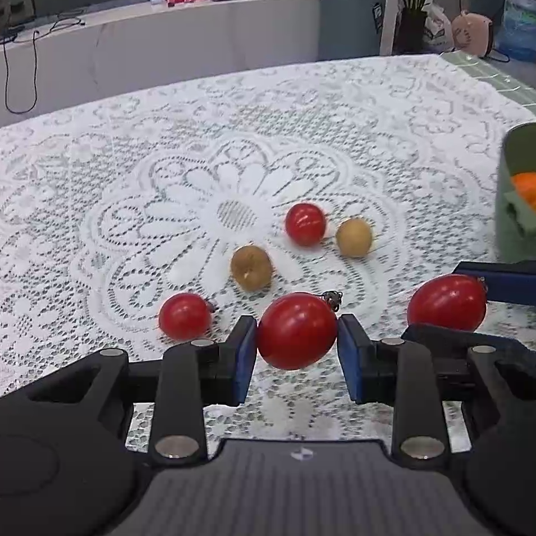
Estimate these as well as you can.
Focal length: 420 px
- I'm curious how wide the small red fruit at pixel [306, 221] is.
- The estimated width of the small red fruit at pixel [306, 221] is 1.1 inches.
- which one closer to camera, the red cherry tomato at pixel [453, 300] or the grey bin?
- Between the red cherry tomato at pixel [453, 300] and the grey bin, the one closer to the camera is the red cherry tomato.
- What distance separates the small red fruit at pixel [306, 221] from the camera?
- The small red fruit at pixel [306, 221] appears at a camera distance of 11.3 inches.
